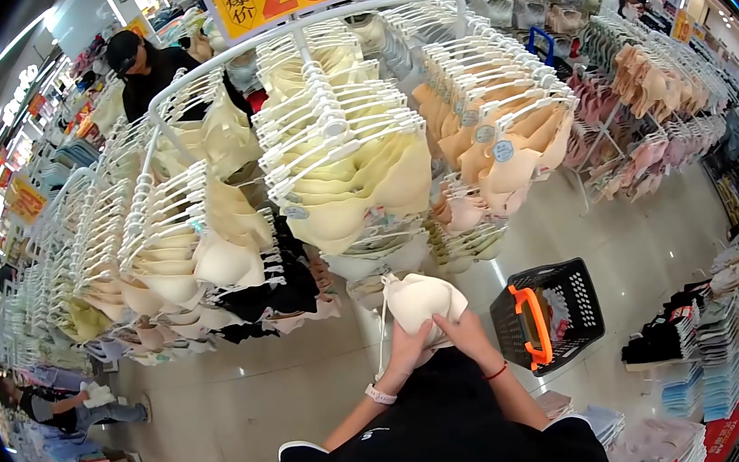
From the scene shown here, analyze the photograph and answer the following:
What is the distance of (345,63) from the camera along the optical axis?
66.8cm

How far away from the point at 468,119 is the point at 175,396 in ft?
7.091

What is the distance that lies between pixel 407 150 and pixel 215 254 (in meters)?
0.408

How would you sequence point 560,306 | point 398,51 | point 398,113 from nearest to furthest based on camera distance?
point 398,113
point 398,51
point 560,306

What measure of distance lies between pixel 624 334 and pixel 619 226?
0.919m

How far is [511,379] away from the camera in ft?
1.216

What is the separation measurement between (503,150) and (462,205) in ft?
1.250

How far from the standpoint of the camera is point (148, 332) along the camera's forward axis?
79.9 centimetres

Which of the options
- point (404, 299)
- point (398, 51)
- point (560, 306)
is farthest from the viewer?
point (560, 306)

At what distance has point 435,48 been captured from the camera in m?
0.514

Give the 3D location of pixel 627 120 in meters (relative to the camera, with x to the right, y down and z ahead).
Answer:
(1.497, -0.678, 0.999)

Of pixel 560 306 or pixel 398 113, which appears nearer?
pixel 398 113

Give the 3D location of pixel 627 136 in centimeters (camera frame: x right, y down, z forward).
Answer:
(162.2, -63.0, 111.4)

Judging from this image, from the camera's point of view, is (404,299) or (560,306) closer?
(404,299)

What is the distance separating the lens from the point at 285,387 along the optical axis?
54.30 inches

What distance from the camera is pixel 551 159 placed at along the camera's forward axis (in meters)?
0.495

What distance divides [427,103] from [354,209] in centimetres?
35.0

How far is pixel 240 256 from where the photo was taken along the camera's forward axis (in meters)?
0.521

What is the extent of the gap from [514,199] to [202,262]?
2.834ft

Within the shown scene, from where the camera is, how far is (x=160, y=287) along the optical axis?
524 millimetres

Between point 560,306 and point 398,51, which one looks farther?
point 560,306

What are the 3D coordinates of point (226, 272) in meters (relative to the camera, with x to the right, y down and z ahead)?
(-0.303, 0.085, 0.531)

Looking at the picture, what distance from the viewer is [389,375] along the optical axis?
43.5 centimetres
